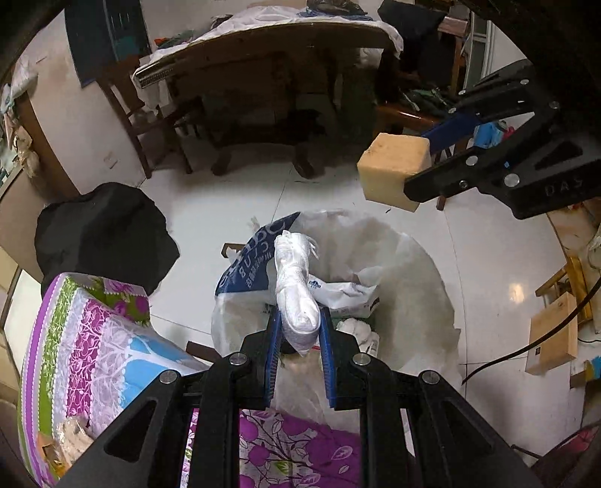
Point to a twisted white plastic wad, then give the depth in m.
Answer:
(297, 289), 0.117 m

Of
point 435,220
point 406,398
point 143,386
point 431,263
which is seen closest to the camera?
point 406,398

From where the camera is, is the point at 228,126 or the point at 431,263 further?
the point at 228,126

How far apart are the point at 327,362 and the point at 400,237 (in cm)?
20.4

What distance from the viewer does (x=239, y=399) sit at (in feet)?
0.21

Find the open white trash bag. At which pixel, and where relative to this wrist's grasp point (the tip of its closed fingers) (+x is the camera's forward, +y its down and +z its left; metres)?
(421, 270), offset (0.098, -0.018, -0.134)

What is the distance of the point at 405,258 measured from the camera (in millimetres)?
244

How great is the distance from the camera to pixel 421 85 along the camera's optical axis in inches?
28.40

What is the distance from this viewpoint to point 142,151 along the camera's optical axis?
116.3 centimetres

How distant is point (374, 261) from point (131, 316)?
480 millimetres

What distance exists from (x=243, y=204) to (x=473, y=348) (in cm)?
108.5

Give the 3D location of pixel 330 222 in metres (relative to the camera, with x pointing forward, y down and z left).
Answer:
(0.277, -0.041, -0.037)

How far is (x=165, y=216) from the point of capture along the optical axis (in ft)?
3.37

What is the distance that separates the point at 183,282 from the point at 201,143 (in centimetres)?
116.9

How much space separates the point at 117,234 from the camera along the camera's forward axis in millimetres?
768

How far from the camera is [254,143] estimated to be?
995mm

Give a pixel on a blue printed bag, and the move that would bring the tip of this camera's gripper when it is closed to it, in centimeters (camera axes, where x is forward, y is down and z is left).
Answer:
[252,263], offset (13.1, -2.6, 5.4)

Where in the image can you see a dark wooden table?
[271,56]

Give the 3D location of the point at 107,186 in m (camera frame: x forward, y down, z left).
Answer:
(0.845, -0.360, 0.992)

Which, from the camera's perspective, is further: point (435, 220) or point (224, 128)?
point (224, 128)

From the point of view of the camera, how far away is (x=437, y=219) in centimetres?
86.7
